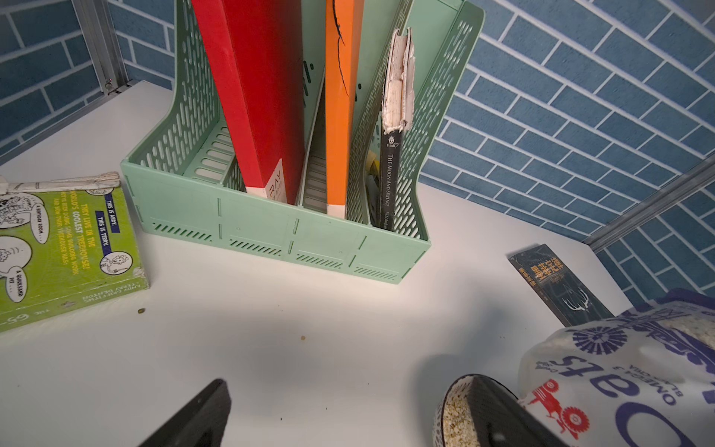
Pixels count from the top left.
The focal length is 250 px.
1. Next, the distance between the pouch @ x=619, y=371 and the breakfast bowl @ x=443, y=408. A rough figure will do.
13 centimetres
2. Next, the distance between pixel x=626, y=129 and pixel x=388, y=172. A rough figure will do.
59 centimetres
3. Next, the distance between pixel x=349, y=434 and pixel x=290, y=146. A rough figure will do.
30 centimetres
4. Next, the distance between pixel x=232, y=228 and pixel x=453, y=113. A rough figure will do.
44 centimetres
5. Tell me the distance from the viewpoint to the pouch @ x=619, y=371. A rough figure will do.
16 centimetres
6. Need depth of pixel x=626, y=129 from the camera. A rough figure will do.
49 centimetres
